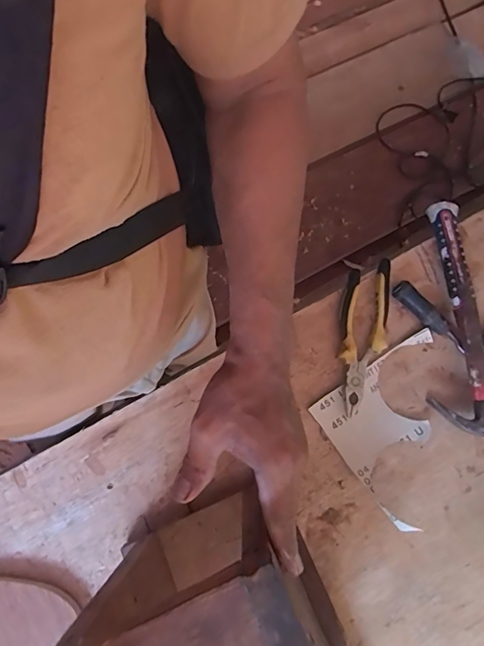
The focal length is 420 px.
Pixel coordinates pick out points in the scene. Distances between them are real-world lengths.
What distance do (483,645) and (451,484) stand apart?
186 millimetres

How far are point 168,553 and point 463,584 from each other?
366 millimetres

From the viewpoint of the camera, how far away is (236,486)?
0.536 meters

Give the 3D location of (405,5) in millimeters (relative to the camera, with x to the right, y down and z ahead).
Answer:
(628, -1218, 1613)

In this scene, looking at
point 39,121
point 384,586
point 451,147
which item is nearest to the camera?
point 39,121

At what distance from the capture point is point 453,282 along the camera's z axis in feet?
1.864

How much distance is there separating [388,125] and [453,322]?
111.8cm

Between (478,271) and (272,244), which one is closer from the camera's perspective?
(272,244)

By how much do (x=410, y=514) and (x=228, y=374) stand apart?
376 millimetres

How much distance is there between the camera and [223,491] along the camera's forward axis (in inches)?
21.08

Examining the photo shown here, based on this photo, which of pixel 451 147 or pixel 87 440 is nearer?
pixel 87 440

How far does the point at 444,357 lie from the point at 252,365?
1.237 feet

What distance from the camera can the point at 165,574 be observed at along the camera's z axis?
0.492 meters

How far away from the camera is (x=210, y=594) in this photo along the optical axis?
0.866ft

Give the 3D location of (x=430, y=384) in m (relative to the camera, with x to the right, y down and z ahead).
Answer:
(0.255, 0.084, 0.569)

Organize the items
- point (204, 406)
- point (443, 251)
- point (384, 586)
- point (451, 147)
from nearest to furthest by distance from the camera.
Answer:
point (204, 406) → point (384, 586) → point (443, 251) → point (451, 147)

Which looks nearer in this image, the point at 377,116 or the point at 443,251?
the point at 443,251

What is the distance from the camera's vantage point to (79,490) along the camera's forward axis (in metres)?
0.544

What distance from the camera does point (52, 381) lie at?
0.867ft

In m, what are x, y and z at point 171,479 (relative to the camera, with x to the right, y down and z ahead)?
(-0.092, 0.204, 0.548)

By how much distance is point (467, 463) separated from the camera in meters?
0.549

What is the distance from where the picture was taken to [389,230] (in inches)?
53.04

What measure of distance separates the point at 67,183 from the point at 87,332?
102mm
